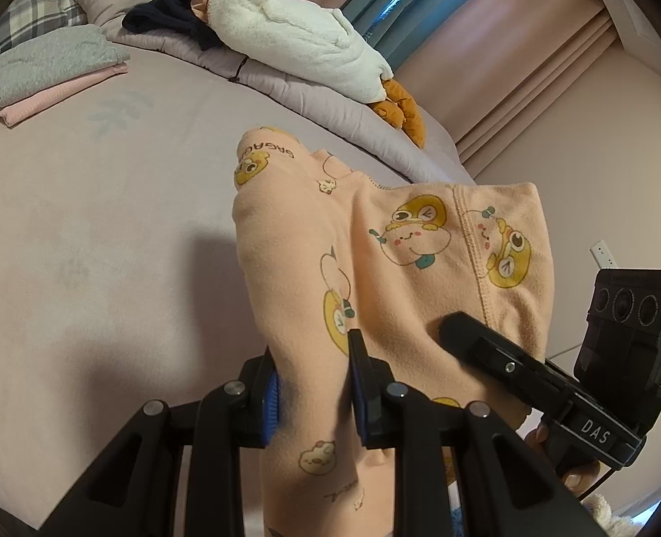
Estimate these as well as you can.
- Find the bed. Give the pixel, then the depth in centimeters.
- (99, 245), 14 cm
